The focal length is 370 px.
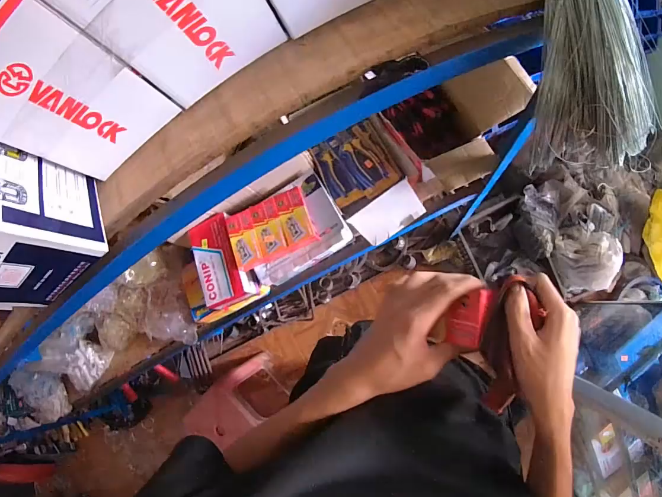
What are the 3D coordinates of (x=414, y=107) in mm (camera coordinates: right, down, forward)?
(165, -287, 685)

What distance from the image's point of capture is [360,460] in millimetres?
267

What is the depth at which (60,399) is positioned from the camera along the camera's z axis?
0.820 metres

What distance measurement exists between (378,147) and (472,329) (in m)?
0.533

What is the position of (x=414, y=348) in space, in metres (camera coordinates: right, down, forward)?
(0.076, 0.091, 0.318)

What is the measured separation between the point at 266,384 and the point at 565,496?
1.363 m

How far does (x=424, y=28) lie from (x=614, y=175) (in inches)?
57.43

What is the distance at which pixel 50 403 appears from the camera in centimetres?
77.1

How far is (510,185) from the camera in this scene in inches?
49.41

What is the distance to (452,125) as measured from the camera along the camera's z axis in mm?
685

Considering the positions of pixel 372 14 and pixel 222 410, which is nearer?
pixel 372 14

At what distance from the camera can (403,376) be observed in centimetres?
31.9

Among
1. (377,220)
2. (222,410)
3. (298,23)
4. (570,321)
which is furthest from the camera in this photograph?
(222,410)

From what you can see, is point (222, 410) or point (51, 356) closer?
point (51, 356)

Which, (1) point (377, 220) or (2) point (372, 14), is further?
(1) point (377, 220)

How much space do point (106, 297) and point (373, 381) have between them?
70.7 centimetres

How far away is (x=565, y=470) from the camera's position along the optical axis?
26.2 cm

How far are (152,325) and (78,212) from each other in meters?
0.597

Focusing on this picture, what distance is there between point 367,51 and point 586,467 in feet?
4.128

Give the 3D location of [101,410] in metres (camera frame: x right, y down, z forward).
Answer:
(-1.081, 0.717, 1.320)

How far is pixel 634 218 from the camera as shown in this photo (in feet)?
3.649

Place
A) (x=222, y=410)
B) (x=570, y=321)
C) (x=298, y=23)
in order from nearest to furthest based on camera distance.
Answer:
(x=298, y=23)
(x=570, y=321)
(x=222, y=410)

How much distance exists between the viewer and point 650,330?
0.618 meters
